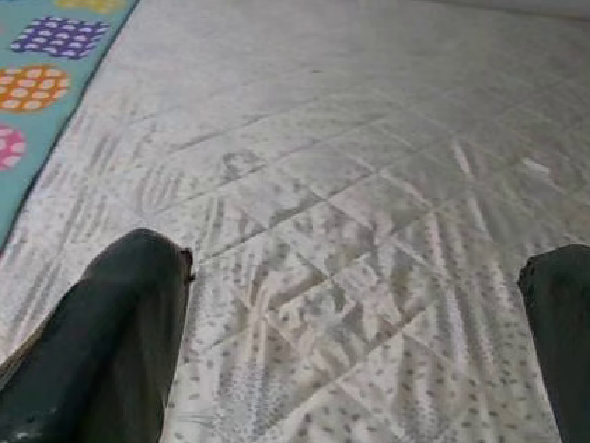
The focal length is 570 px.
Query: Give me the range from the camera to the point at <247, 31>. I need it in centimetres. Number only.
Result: 106.2
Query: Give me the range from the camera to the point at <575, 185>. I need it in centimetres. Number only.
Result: 79.4
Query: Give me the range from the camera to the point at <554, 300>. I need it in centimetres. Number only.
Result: 9.1
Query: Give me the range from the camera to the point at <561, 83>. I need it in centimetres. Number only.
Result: 105.1
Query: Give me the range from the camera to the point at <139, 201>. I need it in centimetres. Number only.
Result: 66.5
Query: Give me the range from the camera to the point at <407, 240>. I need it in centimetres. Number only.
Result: 66.2
